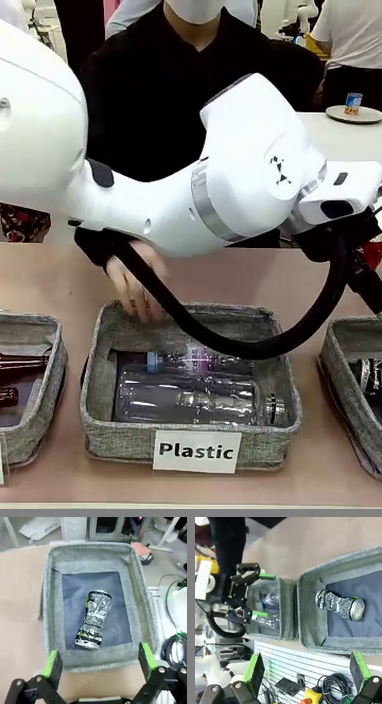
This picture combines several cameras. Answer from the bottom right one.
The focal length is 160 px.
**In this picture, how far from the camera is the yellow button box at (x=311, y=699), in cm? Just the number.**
62.7

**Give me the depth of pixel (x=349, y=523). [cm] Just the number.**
42.7

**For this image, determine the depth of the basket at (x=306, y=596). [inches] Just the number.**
19.3

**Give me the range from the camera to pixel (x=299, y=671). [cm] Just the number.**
78.4

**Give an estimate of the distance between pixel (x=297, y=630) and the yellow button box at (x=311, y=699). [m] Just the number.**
0.322

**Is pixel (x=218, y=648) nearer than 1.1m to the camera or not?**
No.

